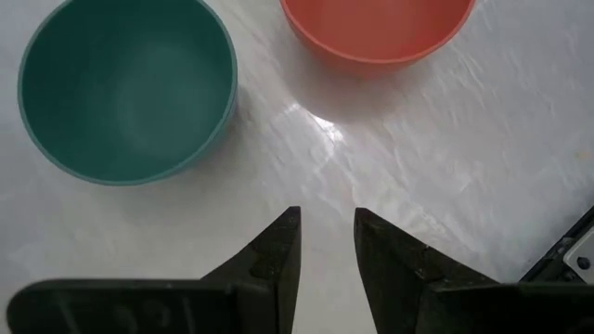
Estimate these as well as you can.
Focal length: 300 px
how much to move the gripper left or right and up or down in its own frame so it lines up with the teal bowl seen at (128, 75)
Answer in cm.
17.0 centimetres to the left and 4.0 centimetres up
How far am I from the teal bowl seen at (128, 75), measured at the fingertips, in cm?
25.9 centimetres
